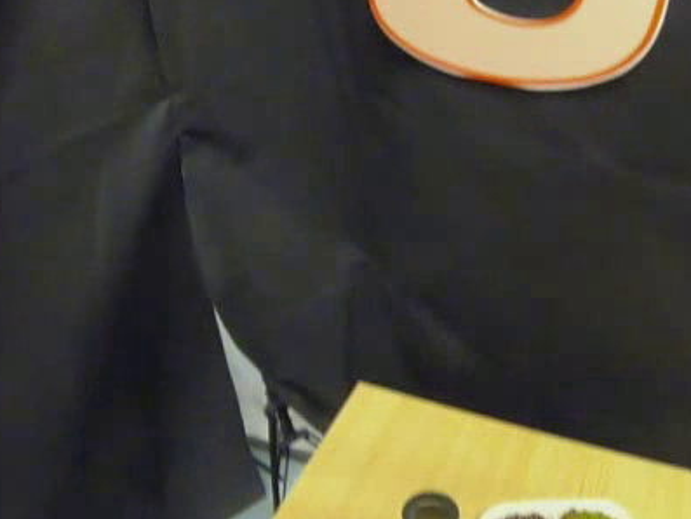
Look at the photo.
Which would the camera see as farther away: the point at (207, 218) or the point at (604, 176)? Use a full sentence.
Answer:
Of the point at (207, 218) and the point at (604, 176), the one farther from the camera is the point at (207, 218).
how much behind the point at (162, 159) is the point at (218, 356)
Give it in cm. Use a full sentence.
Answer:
Subtracting the depth of the point at (162, 159) from that of the point at (218, 356) gives 23.5 centimeters.
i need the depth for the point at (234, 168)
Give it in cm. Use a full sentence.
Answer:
Measured from the camera, the point at (234, 168) is 75.9 centimeters away.
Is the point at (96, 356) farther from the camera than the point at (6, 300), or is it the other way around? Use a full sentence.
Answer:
Looking at the point at (96, 356) and the point at (6, 300), the one further back is the point at (96, 356).
